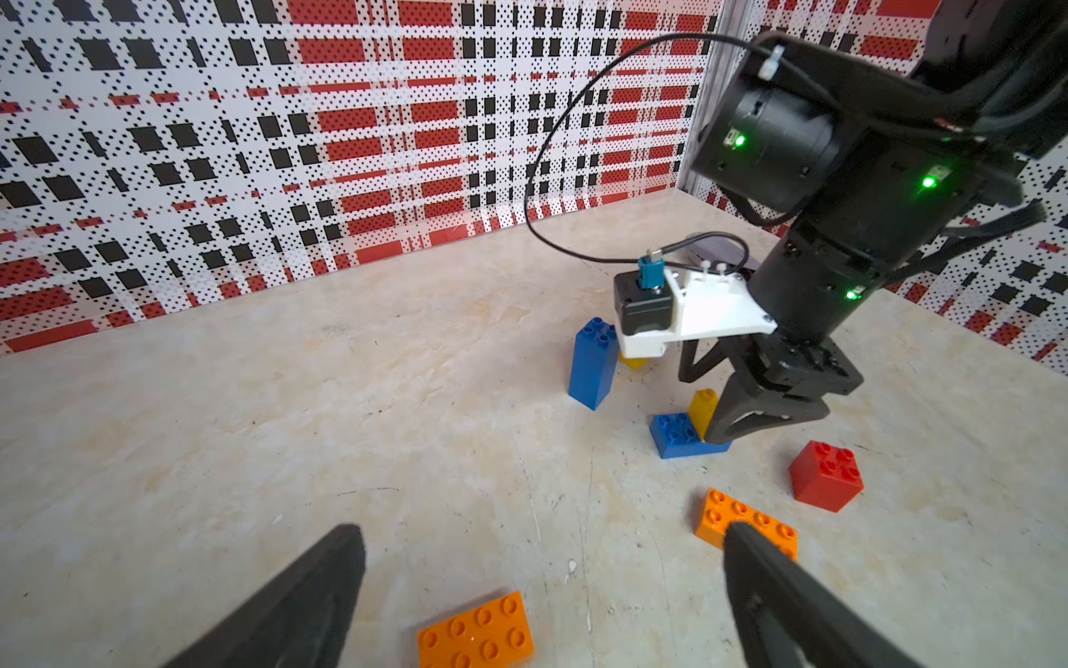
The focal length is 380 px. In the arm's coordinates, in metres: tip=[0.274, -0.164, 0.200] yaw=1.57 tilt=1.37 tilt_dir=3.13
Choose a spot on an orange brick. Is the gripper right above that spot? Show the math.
Orange brick: pixel (476, 630)
Where the gripper would land: below the image
Error right in the image ≈ -0.030 m
Error up in the image ≈ 0.027 m
Image right, in the arm's axes = (cos(yaw), sin(yaw)) = (cos(1.57), sin(1.57)) = (0.001, 1.000)
Image up, in the arm's axes = (-sin(yaw), cos(yaw)) = (-1.000, 0.001)
Move = error right * image right + error up * image up = -0.030 * (0.001, 1.000) + 0.027 * (-1.000, 0.001) = (-0.027, -0.030) m
New position = tip + move = (0.274, -0.164) + (-0.027, -0.030) = (0.247, -0.194) m
Length of the move = sqrt((-0.027)^2 + (-0.030)^2) = 0.040 m
Lined up (within 0.02 m)? 0.040 >= 0.02, so no
